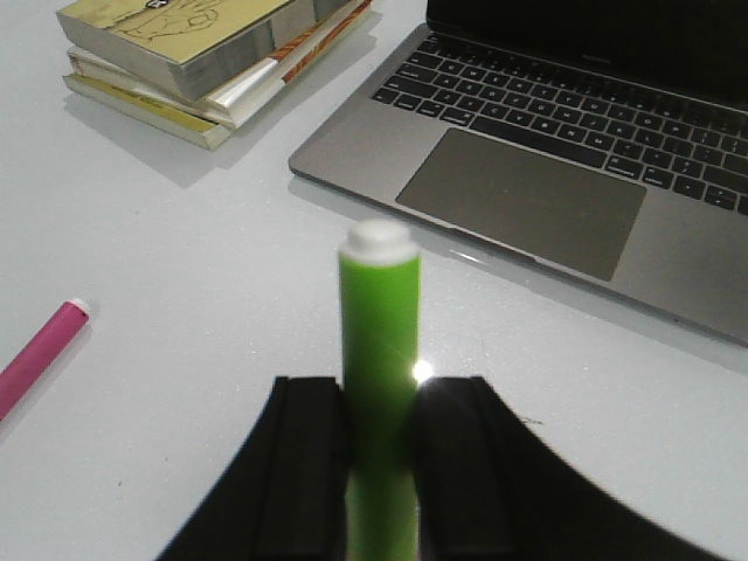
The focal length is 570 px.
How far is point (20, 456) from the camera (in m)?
0.280
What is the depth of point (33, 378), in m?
0.296
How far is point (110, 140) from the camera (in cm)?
42.7
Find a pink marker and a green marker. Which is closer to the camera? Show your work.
Pink marker: at (59, 332), depth ≈ 30.6 cm
Green marker: at (380, 260), depth ≈ 9.6 cm
Compare the depths: 9.6 < 30.6
Closer: green marker
